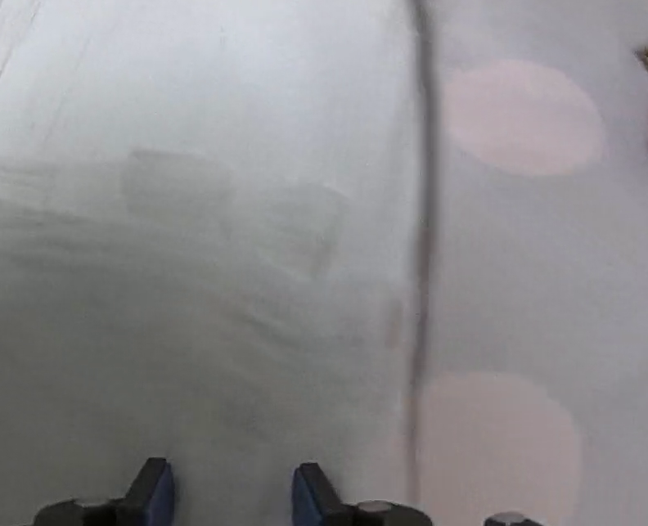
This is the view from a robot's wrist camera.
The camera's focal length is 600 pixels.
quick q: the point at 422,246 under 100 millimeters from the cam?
no
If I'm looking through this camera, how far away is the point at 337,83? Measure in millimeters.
About 233 millimeters.
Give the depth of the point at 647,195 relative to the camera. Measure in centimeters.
Its depth is about 21.3 centimeters.
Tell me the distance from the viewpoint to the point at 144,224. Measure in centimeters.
20.0 centimeters, roughly.
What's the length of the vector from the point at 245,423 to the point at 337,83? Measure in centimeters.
Just about 13.7 centimeters.
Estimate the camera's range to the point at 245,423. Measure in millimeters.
Looks like 166 millimeters.
